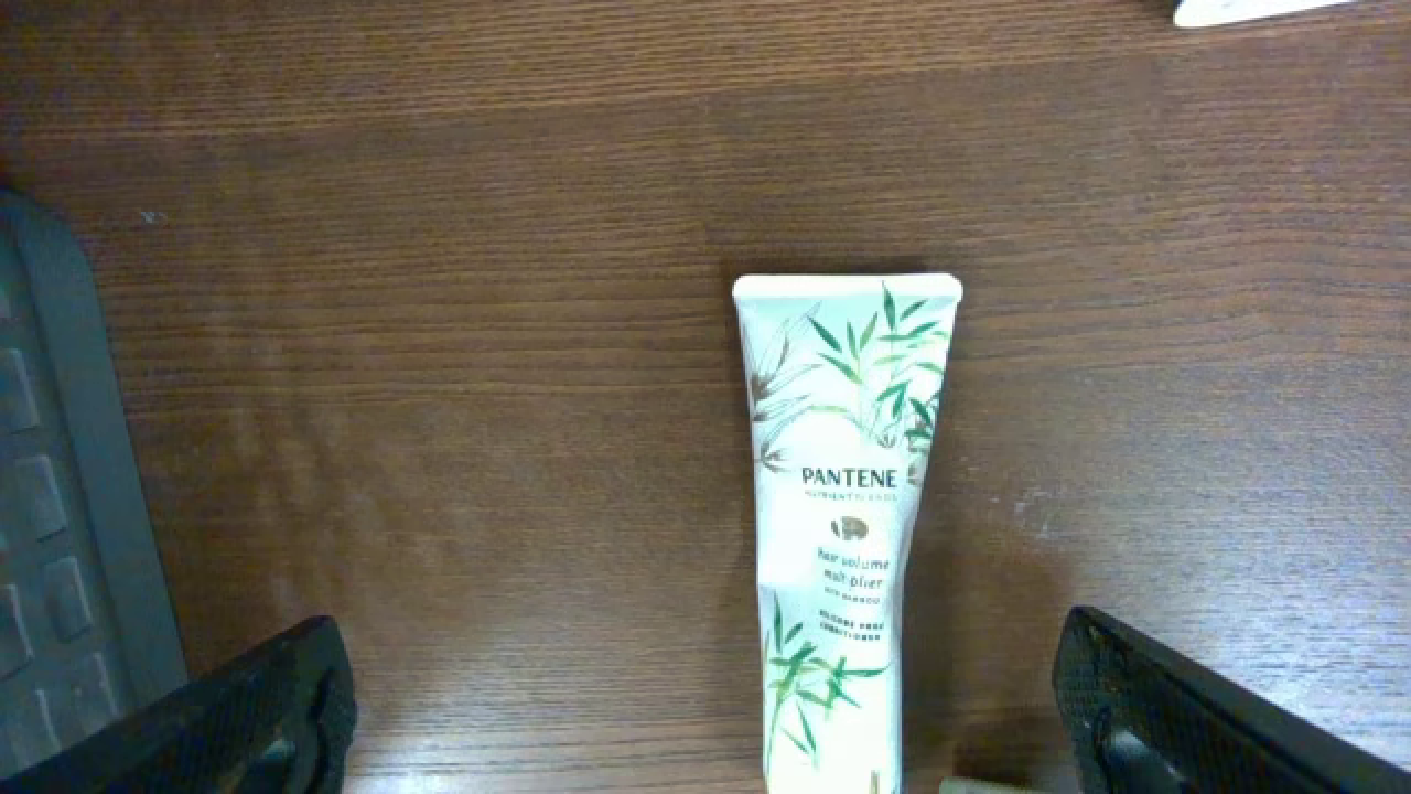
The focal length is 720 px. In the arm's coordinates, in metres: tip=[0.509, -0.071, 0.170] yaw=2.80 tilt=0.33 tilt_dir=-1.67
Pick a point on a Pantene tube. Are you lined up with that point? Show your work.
Pantene tube: at (845, 334)
Where the gripper would land: (742, 424)
Error right in the picture ~ 0.034 m
Error up in the picture ~ 0.035 m
Picture right, in the arm's axes = (cos(yaw), sin(yaw)) = (cos(2.80), sin(2.80)) = (-0.942, 0.335)
Picture up, in the arm's axes = (-sin(yaw), cos(yaw)) = (-0.335, -0.942)
Move = error right * picture right + error up * picture up = 0.034 * (-0.942, 0.335) + 0.035 * (-0.335, -0.942) = (-0.044, -0.022) m
Goal = tip + move = (0.509, -0.071) + (-0.044, -0.022) = (0.465, -0.093) m
Distance to move = sqrt((-0.044)**2 + (-0.022)**2) = 0.049 m
Lined up (within 0.02 m)? 0.049 >= 0.02, so no
